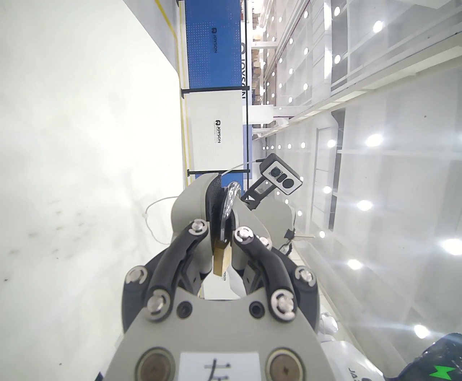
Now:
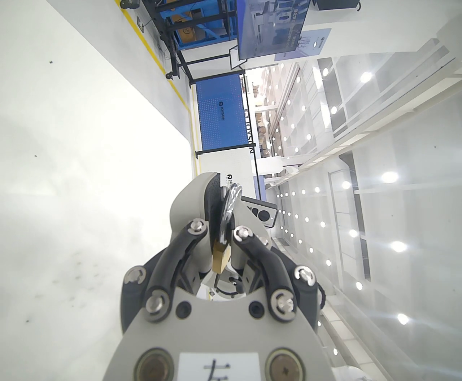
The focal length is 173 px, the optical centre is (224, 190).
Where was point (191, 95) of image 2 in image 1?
[178, 15]
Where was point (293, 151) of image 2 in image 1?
[286, 101]
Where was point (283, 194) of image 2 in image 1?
[269, 146]
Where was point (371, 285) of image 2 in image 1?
[333, 235]
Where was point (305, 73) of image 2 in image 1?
[315, 8]
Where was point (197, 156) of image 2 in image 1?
[183, 94]
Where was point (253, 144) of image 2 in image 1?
[247, 87]
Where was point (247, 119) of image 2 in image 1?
[242, 56]
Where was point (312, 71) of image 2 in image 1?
[323, 7]
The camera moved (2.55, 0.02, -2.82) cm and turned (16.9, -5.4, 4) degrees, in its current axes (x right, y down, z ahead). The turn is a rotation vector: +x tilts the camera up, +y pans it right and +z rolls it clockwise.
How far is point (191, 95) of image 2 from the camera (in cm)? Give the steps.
In image 1: (178, 15)
Lens distortion: too large to triangulate
Depth ≈ 345.8 cm
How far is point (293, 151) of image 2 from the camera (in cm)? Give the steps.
In image 1: (286, 101)
Lens distortion: small
Without the rotation = (286, 101) rotated by (-16.9, 5.4, -4) degrees = (293, 152)
Shift in y = 152 - 151 = 1 px, too small to triangulate
Depth ≈ 669.2 cm
